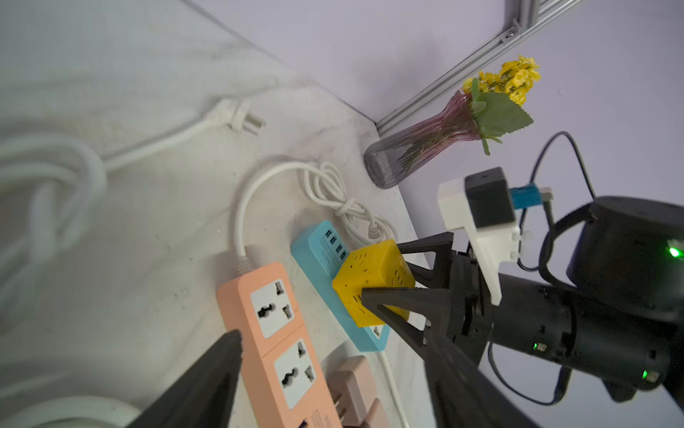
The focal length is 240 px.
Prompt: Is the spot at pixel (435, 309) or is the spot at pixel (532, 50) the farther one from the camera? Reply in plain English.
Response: It would be the spot at pixel (532, 50).

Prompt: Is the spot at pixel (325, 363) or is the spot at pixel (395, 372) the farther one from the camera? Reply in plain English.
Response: It would be the spot at pixel (395, 372).

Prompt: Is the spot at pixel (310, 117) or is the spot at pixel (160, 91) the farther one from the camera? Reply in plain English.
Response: It would be the spot at pixel (310, 117).

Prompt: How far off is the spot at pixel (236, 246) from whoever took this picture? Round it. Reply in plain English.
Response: Around 22 cm.

